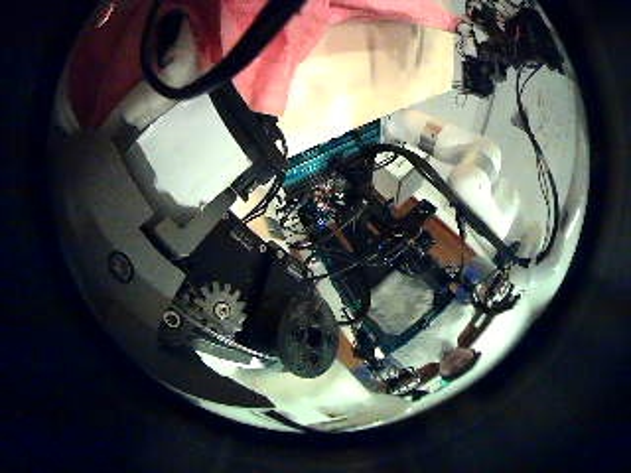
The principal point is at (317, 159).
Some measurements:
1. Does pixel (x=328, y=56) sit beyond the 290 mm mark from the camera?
no
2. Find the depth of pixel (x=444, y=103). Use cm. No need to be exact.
80
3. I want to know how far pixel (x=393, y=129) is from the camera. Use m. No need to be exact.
0.39
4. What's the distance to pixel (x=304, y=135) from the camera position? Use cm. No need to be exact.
27
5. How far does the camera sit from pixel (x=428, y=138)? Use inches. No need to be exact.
12
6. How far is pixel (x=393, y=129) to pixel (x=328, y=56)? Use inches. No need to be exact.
11
